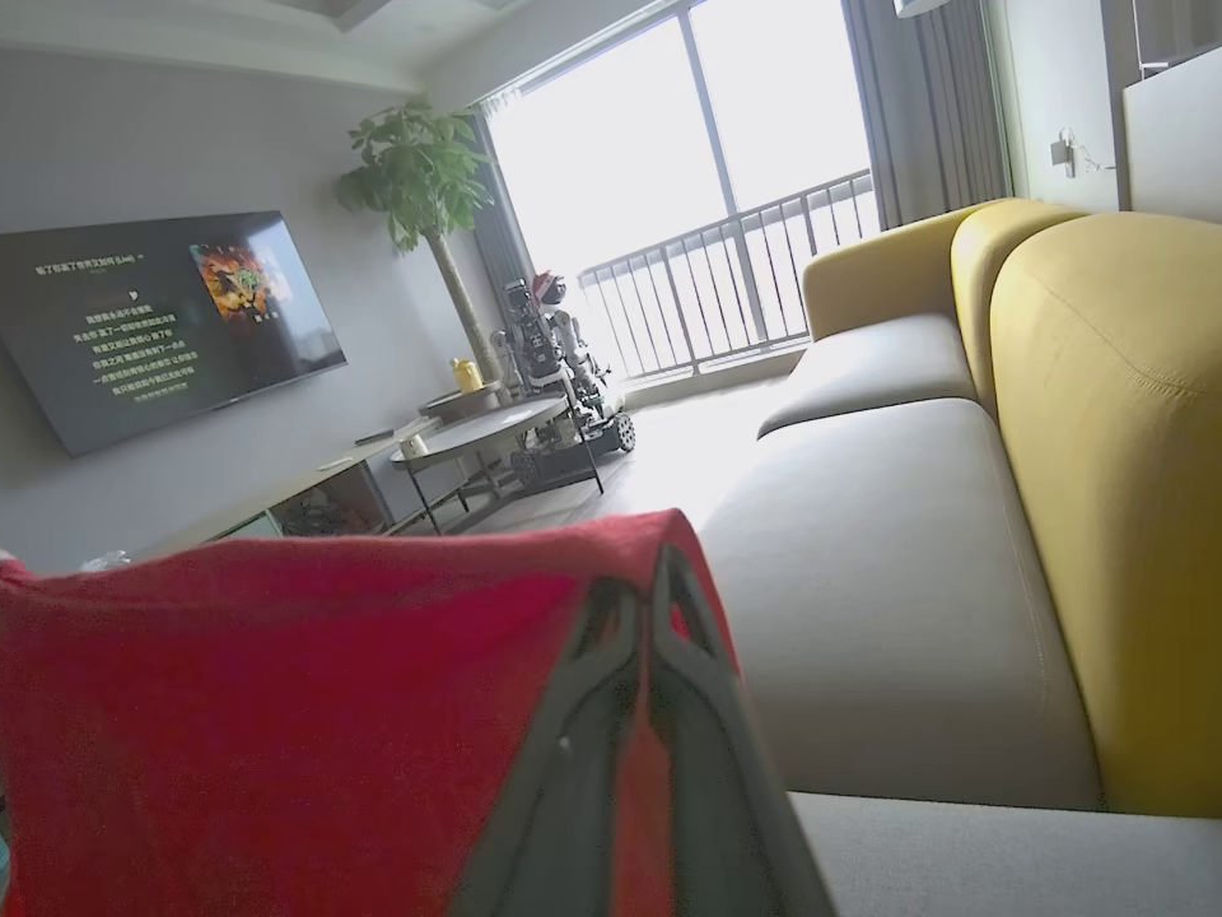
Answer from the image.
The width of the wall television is seventy-four centimetres.
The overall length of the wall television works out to one hundred seventeen centimetres.
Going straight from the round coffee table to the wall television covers one hundred twenty-eight centimetres.
